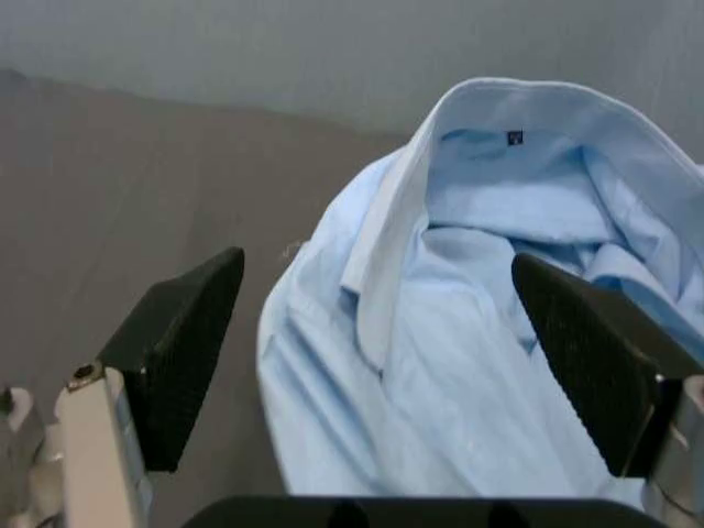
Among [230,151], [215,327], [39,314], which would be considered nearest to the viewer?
[215,327]

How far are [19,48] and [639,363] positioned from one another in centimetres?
68.3

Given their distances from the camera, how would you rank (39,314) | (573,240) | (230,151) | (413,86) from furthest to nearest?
1. (413,86)
2. (230,151)
3. (573,240)
4. (39,314)

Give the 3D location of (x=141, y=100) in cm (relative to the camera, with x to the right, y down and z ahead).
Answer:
(-28.7, -17.3, 49.0)

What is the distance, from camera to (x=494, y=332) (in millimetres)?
236

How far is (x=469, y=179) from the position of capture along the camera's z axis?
308 mm

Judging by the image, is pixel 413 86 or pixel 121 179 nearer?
pixel 121 179

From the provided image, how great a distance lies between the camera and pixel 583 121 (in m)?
0.282

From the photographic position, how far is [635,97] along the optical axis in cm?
60.6

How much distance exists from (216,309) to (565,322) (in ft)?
0.335

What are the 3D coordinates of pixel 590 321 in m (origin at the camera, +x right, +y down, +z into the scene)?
(0.064, 0.011, 0.093)

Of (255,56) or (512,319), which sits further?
(255,56)

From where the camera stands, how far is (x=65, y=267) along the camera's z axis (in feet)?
0.866

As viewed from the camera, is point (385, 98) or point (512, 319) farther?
point (385, 98)

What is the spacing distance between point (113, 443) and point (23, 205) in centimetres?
33.6

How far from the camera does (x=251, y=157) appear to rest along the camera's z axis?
448 millimetres

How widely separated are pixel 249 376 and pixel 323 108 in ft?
1.381

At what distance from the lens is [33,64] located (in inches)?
19.06

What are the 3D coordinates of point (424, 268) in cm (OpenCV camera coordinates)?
(5.3, 0.1, 25.1)

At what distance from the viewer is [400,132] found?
0.619 m

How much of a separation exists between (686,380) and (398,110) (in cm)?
56.9

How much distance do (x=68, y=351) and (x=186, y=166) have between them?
21.6 centimetres

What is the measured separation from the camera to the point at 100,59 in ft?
1.629
